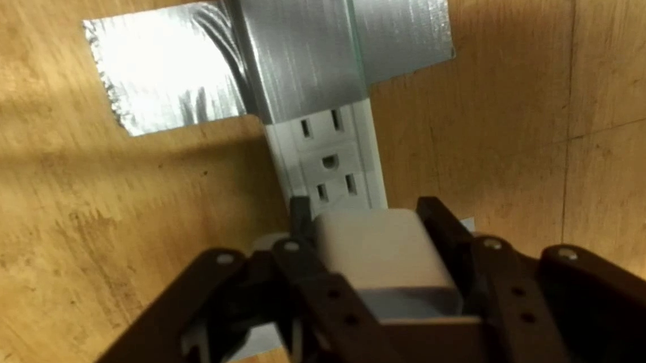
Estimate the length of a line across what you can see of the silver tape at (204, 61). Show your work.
Actual size: about 15.6 cm
Edges: (100, 75), (451, 42)
Size in the image = sqrt((451 - 100)^2 + (75 - 42)^2) = 353 px
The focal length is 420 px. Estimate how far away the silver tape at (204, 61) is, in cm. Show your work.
Depth = focal length * actual size / size in the image = 420 * 15.6 / 353 = 18.6 cm
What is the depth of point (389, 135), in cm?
20.5
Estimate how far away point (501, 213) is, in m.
0.233
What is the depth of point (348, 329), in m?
0.082
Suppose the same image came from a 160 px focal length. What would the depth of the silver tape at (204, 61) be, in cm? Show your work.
Depth = focal length * actual size / size in the image = 160 * 15.6 / 353 = 7.1 cm
